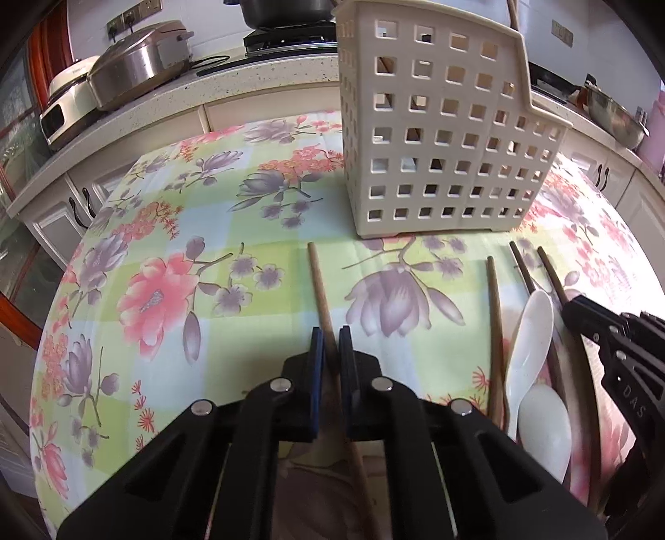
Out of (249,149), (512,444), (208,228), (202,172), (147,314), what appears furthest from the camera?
(249,149)

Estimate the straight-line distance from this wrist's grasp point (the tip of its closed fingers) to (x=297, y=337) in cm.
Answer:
1.8

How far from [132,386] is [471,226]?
258mm

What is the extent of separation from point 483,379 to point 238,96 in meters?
0.42

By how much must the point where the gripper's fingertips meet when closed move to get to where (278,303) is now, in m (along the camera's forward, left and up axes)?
(0.017, 0.031, 0.017)

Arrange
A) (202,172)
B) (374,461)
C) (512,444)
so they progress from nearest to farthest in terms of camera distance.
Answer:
(512,444), (374,461), (202,172)

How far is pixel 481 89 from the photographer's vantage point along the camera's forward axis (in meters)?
0.09

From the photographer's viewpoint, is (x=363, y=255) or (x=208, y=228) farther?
(x=208, y=228)

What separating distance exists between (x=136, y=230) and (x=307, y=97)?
290 mm

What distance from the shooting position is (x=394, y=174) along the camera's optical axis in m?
0.13

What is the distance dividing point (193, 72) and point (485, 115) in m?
0.67

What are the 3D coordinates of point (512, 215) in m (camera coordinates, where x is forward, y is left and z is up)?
(0.158, -0.139, 0.044)

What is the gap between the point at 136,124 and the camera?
0.27m

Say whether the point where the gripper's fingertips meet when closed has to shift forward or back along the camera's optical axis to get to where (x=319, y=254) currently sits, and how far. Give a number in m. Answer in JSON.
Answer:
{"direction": "forward", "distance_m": 0.038}

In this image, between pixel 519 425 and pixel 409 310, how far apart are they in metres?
0.10

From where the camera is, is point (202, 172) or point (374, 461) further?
point (202, 172)

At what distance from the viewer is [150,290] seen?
0.516 feet

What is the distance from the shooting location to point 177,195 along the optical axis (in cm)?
22.9

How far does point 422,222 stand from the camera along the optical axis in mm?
162

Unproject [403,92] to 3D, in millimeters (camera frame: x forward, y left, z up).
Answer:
(91, -32, 81)

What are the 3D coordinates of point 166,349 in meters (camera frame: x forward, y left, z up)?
(0.130, 0.102, -0.047)

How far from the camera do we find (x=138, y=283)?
0.530 feet

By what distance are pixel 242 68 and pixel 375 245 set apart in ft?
1.02

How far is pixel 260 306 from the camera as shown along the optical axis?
0.481ft

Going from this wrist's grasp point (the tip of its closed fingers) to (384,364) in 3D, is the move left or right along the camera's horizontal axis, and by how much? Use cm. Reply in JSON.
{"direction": "right", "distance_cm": 2.7}

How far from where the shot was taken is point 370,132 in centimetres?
10.9
